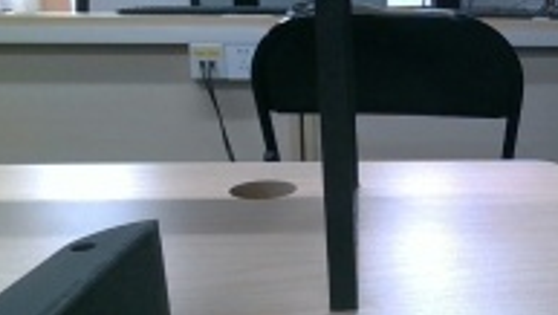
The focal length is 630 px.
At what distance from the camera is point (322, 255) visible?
1.228 ft

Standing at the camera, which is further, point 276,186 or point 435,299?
point 276,186

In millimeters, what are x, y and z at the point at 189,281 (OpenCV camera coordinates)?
(-46, 67, 348)

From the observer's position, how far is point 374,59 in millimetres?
941

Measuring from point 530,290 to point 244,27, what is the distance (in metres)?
1.200

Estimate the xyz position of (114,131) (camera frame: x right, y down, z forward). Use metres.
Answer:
(-0.351, -0.054, 1.503)

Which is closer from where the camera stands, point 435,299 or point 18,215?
point 435,299

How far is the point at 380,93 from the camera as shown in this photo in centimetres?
96.0

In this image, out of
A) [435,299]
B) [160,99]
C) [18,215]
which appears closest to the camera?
[435,299]

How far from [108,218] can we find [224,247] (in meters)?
0.107

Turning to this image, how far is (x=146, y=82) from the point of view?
1.469m

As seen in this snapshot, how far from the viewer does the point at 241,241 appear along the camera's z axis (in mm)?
402

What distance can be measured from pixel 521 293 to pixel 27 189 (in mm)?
401

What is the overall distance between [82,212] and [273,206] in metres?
0.132

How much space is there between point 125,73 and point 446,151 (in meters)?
0.725

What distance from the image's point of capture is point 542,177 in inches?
20.11

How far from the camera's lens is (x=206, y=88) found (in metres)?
1.463

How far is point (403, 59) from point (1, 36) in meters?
0.933

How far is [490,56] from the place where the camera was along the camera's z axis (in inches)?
36.32

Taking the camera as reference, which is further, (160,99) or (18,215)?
(160,99)

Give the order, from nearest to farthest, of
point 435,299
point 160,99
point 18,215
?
point 435,299 < point 18,215 < point 160,99

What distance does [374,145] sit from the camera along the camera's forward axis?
56.57 inches

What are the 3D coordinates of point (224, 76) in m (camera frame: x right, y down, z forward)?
(-0.111, -0.176, 1.458)
